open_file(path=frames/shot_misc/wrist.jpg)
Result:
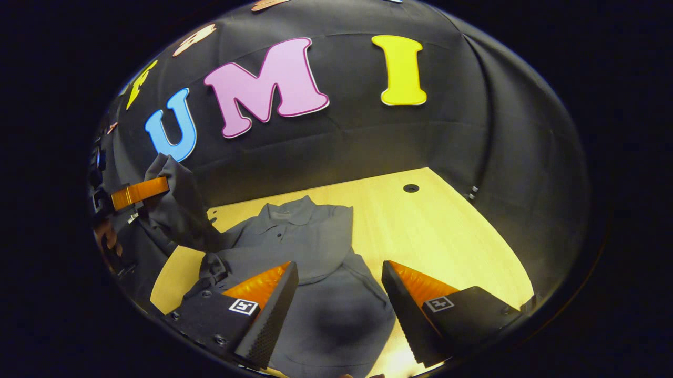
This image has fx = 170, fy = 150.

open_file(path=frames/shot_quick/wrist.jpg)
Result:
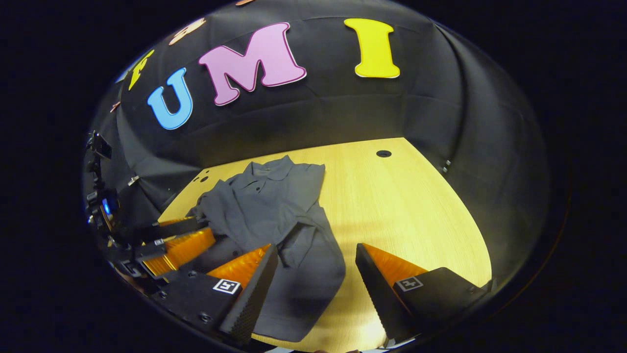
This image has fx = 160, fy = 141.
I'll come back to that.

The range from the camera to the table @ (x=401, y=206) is 30.5 cm.
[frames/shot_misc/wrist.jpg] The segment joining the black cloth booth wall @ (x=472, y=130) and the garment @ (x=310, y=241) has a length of 72.6 cm.
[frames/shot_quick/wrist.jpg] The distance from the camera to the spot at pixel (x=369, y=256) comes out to 11.3 cm.
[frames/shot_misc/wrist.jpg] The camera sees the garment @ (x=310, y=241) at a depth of 37.9 cm.
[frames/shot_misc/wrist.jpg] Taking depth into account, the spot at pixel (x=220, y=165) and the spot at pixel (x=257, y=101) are 29.7 cm apart.
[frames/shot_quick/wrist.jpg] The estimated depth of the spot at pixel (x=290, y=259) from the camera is 22.8 cm.
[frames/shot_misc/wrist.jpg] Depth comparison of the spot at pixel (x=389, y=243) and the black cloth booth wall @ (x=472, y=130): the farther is the black cloth booth wall @ (x=472, y=130).
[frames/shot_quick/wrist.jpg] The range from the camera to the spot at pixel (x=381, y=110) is 49.6 cm.
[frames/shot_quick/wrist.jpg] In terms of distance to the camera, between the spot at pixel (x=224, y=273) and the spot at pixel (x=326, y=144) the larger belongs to the spot at pixel (x=326, y=144).
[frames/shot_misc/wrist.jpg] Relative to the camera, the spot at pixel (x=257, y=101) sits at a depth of 37.4 cm.
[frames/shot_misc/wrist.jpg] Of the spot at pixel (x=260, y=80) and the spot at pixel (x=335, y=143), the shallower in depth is the spot at pixel (x=260, y=80).
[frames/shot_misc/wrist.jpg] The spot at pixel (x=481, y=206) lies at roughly 52.3 cm from the camera.
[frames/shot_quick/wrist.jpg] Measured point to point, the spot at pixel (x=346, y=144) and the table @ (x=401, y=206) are 38.9 cm apart.
